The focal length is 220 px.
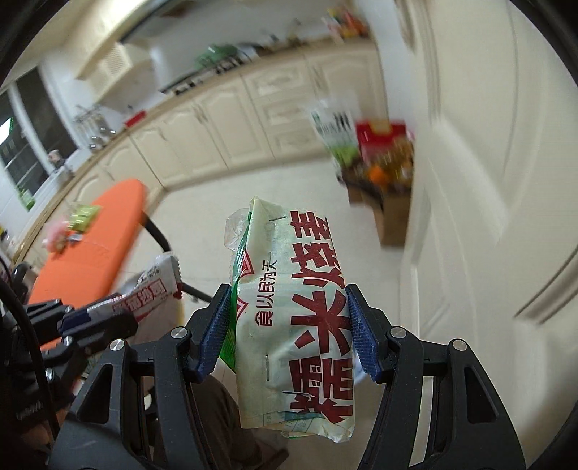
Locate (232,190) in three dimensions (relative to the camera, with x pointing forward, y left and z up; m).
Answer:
(1.555, 0.393, 0.307)

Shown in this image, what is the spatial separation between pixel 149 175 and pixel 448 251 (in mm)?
2140

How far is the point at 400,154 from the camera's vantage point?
703 mm

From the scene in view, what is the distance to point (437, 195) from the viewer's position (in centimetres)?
31.5

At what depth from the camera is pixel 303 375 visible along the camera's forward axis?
86 mm

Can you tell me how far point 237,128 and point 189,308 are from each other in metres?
1.144

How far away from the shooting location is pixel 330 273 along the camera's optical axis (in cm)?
11.4

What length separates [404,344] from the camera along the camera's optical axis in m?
0.066

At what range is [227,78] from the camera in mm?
1078

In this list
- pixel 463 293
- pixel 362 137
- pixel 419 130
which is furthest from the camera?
pixel 362 137

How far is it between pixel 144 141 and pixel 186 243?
103.3 centimetres

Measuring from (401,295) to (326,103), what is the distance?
3.392ft

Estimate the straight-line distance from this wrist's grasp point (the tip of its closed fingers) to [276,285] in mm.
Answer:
25

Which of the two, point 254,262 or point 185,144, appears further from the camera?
point 185,144

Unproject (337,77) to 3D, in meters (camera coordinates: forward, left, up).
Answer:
(0.990, -0.281, 0.861)

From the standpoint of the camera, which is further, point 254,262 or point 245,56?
point 245,56

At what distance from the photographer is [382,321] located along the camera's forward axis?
0.082 meters

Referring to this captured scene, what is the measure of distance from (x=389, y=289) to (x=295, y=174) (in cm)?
97.2

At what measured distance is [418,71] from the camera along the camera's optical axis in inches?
9.76

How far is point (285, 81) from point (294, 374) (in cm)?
135.2

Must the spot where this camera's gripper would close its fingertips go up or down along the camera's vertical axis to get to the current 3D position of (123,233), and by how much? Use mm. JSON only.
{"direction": "up", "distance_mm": 36}

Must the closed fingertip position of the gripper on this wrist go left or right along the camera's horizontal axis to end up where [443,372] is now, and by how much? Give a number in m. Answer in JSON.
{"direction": "right", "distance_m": 0.058}

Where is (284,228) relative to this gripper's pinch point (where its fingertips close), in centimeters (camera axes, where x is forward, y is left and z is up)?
(0.3, 0.3, 3.9)

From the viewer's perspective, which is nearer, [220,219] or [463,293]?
[463,293]

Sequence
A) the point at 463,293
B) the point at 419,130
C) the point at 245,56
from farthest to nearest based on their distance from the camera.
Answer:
the point at 245,56 > the point at 419,130 > the point at 463,293

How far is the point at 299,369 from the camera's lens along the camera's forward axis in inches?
3.45

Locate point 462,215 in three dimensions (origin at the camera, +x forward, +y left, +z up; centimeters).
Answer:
(21.5, -22.0, 2.2)
